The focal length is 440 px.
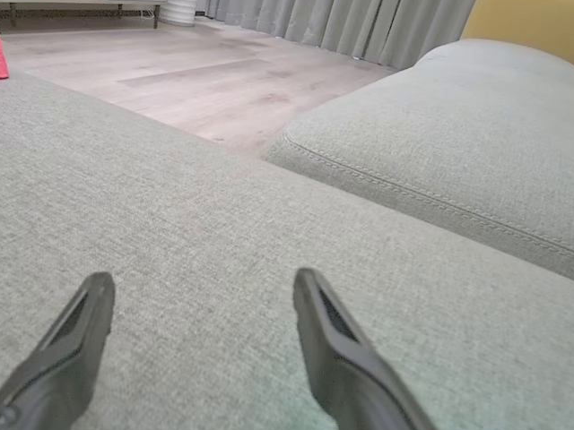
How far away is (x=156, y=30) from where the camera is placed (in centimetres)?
273.5

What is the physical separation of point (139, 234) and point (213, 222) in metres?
0.032

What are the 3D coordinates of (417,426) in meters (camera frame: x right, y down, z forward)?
(0.019, 0.032, 0.068)

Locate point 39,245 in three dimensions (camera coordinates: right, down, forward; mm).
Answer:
(-78, 9, 129)

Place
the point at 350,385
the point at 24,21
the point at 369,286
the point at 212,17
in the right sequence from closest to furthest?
1. the point at 350,385
2. the point at 369,286
3. the point at 24,21
4. the point at 212,17

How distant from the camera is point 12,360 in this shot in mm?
90

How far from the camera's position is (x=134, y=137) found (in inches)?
9.54

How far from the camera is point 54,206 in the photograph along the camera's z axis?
15.0cm

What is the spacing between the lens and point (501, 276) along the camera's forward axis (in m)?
0.207

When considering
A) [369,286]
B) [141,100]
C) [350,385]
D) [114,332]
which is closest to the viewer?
[350,385]

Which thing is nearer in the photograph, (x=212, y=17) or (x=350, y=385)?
(x=350, y=385)

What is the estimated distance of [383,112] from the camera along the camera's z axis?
0.525 m

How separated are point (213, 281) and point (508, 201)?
1.126ft

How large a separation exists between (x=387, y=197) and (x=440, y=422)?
1.031 ft

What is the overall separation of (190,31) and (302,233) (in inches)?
123.40

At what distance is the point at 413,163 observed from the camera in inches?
17.19

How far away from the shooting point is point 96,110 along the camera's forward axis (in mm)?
269

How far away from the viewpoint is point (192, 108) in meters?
1.571

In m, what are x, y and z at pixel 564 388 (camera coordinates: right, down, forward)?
(0.081, 0.051, 0.142)

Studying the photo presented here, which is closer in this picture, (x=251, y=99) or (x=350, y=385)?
(x=350, y=385)

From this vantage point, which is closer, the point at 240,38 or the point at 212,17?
the point at 240,38

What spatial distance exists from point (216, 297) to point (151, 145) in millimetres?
136

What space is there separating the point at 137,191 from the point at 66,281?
0.068 metres
